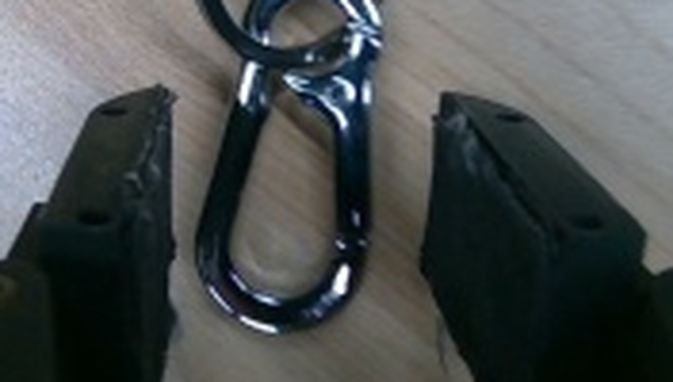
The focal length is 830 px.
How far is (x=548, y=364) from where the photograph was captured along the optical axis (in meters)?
0.077

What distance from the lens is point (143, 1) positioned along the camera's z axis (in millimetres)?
112

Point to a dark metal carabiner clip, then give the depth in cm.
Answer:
[296, 208], 11.6 cm

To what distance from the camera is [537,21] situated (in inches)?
4.49

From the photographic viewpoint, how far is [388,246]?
0.385 feet

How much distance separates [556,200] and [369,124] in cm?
4.1

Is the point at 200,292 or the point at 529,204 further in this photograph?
the point at 200,292

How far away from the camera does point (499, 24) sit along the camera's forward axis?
11.4 centimetres

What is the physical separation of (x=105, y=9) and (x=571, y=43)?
64mm

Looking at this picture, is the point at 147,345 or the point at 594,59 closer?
the point at 147,345

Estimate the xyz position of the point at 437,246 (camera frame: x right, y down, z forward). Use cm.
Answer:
(1.3, 0.7, 11.0)

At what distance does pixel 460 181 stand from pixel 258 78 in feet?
0.115

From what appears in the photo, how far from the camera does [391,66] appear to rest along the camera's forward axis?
114 mm

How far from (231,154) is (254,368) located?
0.031m

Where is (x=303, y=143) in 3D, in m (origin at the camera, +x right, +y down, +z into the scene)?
(-0.005, -0.007, 0.115)

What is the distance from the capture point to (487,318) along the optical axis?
0.282 feet

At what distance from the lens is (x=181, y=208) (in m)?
0.116
